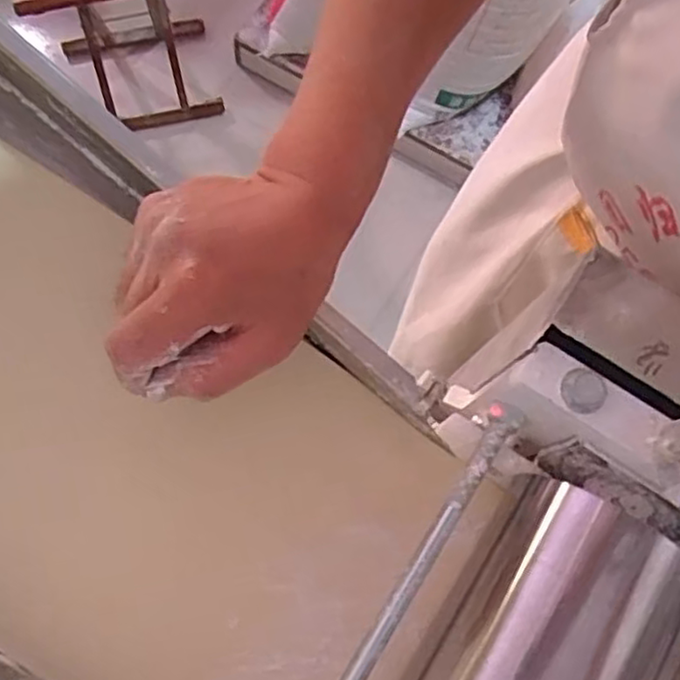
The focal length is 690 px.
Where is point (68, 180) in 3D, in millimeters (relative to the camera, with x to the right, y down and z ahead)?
(-161, -95, 399)

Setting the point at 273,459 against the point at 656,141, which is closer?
the point at 656,141

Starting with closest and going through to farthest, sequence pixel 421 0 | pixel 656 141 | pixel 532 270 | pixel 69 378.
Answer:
pixel 656 141, pixel 421 0, pixel 69 378, pixel 532 270

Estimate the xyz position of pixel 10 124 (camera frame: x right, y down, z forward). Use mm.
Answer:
(-202, -132, 407)

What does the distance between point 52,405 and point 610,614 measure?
0.310 m

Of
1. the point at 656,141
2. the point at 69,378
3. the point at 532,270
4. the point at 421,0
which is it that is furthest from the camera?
the point at 532,270

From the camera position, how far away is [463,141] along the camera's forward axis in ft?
5.309

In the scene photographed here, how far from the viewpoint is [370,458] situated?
41.8cm

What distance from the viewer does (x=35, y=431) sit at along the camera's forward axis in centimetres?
38.8

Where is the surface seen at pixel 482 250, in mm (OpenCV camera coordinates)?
(124, -79, 610)

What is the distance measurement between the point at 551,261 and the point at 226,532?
0.990ft

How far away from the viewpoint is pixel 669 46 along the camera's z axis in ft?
0.876

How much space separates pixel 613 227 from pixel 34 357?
348 millimetres

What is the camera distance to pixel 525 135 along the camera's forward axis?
54.1cm

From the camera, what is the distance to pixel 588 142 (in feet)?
1.240

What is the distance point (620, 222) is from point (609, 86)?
0.318 feet

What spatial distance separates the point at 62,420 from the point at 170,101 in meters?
1.457

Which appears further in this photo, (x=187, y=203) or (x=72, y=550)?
(x=72, y=550)

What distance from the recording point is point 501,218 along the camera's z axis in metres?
0.575

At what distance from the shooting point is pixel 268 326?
328 millimetres

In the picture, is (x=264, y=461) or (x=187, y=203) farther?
(x=264, y=461)

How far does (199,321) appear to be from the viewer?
0.308 meters

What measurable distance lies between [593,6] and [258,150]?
0.832 meters
